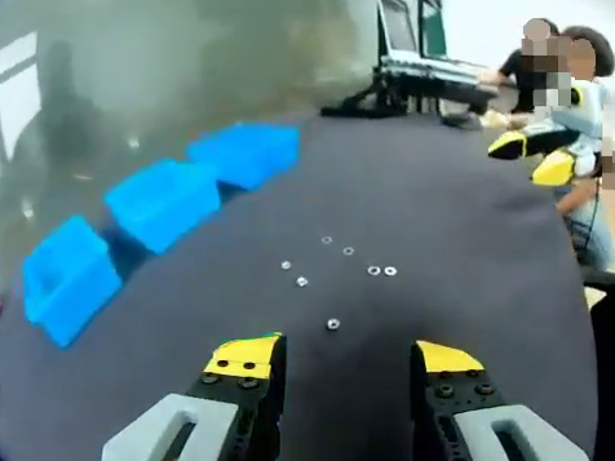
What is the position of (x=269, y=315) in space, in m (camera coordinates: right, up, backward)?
(-0.030, -0.063, -0.198)

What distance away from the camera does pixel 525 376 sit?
0.116 m

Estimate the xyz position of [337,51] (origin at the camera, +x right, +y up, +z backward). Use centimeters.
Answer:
(9.0, 68.6, -88.6)

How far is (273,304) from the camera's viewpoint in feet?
0.681

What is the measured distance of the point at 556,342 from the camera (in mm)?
125

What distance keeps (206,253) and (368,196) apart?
0.196 metres

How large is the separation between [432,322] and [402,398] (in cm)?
6.2

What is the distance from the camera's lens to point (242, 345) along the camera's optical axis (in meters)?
0.092

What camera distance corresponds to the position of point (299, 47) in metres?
0.731

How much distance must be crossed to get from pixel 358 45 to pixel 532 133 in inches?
40.64

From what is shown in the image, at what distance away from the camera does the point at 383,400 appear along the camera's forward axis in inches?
5.25

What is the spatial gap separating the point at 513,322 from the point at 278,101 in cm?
79.0

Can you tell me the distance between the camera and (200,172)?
1.100 feet

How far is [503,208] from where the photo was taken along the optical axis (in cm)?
26.8

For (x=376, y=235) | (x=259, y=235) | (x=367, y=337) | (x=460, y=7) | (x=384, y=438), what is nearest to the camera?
(x=384, y=438)

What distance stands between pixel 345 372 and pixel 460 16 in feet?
9.576

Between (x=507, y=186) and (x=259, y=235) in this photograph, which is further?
(x=507, y=186)

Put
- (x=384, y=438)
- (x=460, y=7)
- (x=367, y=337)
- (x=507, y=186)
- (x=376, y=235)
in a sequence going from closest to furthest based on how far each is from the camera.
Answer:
(x=384, y=438), (x=367, y=337), (x=376, y=235), (x=507, y=186), (x=460, y=7)

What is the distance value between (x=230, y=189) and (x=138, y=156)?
0.274 meters

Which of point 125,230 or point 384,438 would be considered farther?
point 125,230

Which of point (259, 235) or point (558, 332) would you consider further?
point (259, 235)

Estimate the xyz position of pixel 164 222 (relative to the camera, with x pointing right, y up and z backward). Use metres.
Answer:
(-0.159, 0.008, -0.274)

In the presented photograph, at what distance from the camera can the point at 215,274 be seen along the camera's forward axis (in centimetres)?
24.3
